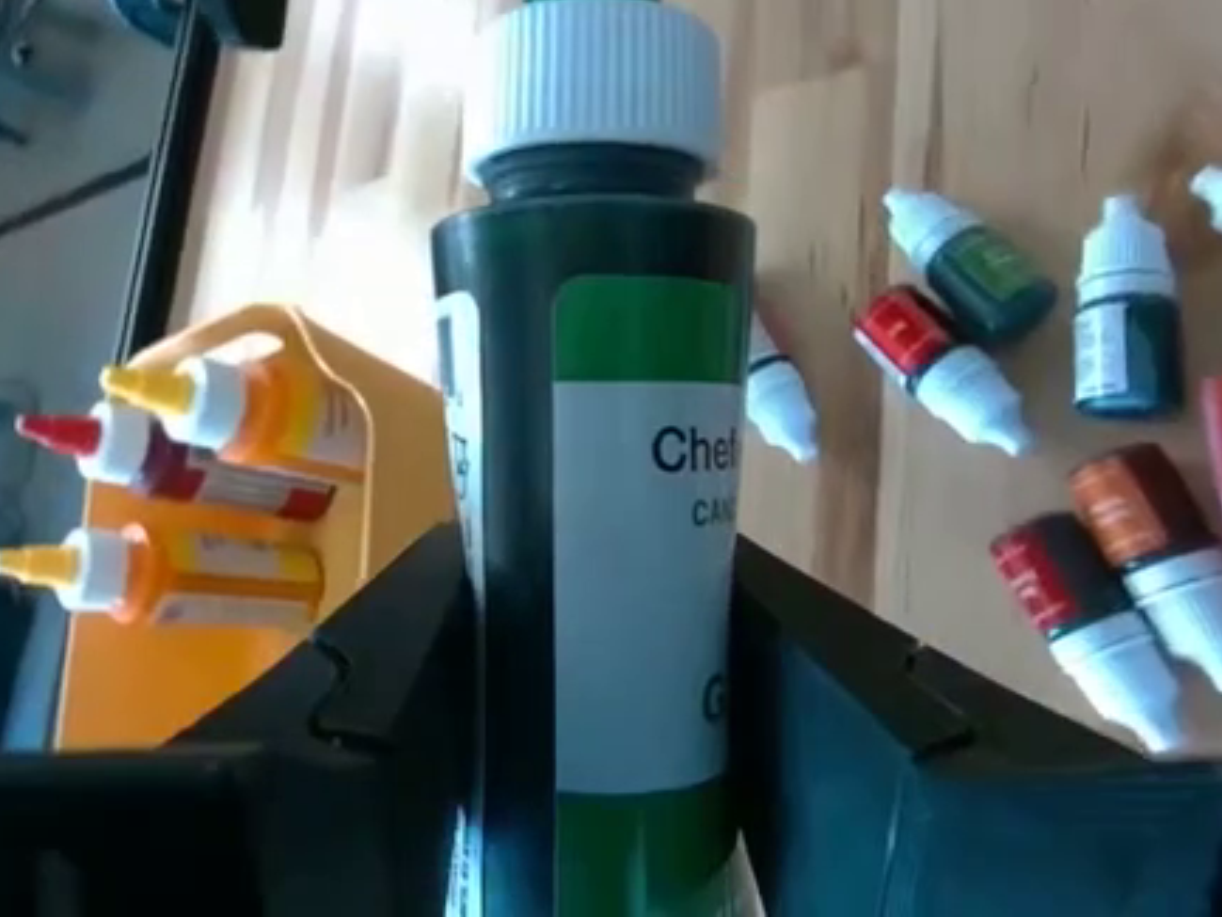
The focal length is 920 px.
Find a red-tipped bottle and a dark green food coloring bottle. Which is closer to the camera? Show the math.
Red-tipped bottle: at (119, 441), depth ≈ 31.8 cm
Dark green food coloring bottle: at (977, 269), depth ≈ 20.9 cm
Comparison: 20.9 < 31.8
Answer: dark green food coloring bottle
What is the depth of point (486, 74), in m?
0.089
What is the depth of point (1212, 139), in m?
0.197
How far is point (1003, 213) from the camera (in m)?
0.224
